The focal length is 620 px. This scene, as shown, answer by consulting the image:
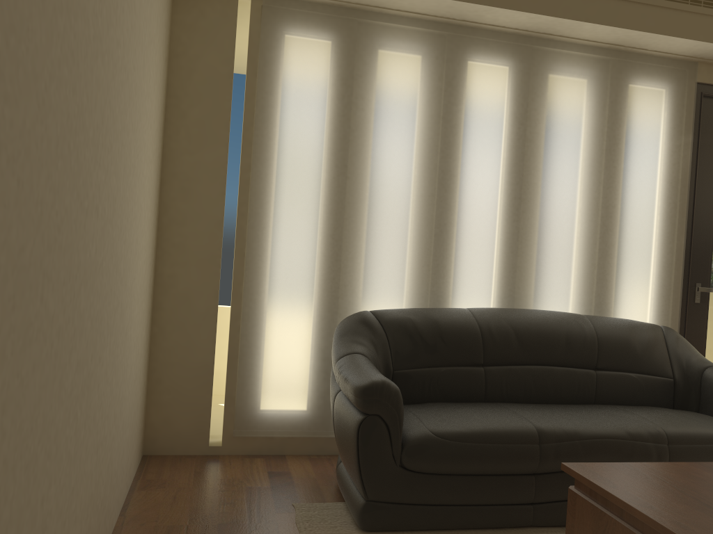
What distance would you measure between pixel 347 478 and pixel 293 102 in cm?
203

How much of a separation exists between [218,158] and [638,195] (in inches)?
104

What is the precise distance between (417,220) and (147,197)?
1.56 meters

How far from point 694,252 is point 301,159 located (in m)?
2.68

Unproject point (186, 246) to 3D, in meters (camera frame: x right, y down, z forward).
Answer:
(-0.93, -0.11, 3.40)

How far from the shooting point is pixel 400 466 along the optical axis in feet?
8.58

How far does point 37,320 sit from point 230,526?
1.64m

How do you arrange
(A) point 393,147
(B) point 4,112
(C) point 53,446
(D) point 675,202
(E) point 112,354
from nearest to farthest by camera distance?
(B) point 4,112
(C) point 53,446
(E) point 112,354
(A) point 393,147
(D) point 675,202

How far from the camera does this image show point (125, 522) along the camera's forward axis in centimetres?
253

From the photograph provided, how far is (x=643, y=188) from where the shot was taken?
3.98 meters

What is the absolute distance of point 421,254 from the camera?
3668 mm

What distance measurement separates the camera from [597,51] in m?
3.88

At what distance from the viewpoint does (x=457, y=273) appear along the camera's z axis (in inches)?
146

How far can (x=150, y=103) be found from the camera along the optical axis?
9.00 feet

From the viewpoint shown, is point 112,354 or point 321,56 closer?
point 112,354

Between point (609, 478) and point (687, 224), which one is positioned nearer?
point (609, 478)

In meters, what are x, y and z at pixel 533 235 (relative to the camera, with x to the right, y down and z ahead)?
(1.10, -0.20, 3.82)

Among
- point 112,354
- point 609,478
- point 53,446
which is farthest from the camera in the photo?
point 112,354

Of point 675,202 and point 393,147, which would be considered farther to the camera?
point 675,202

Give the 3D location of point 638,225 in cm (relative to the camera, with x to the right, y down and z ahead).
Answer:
(182, -27, 398)

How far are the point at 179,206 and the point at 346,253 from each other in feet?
3.17

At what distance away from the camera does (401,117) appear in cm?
362

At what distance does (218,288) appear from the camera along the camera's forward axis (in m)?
3.44
